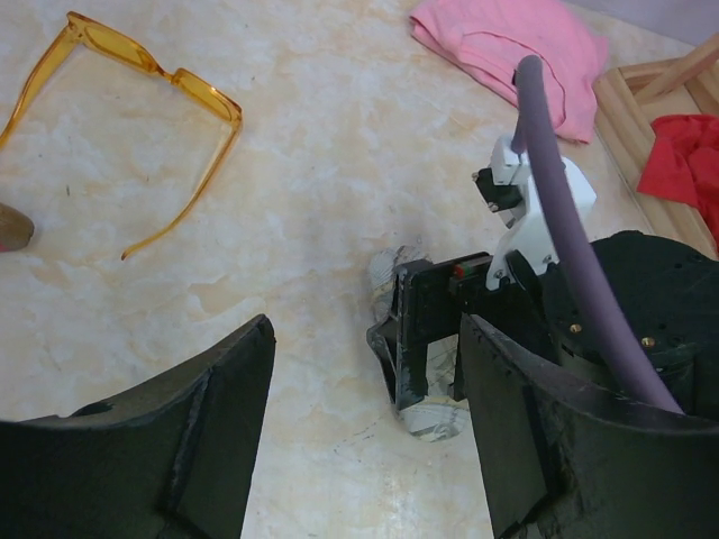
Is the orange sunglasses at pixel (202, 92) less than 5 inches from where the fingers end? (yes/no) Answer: No
